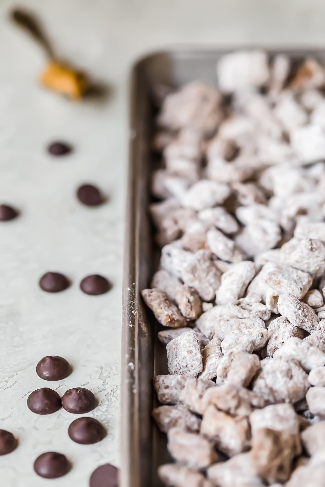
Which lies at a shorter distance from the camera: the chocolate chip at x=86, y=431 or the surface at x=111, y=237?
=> chocolate chip at x=86, y=431
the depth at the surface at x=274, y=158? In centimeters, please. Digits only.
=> 31.3
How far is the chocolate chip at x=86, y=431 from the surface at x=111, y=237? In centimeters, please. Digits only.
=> 9.6
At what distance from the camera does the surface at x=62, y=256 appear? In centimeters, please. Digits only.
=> 28.8
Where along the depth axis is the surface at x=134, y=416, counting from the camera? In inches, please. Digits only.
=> 8.3
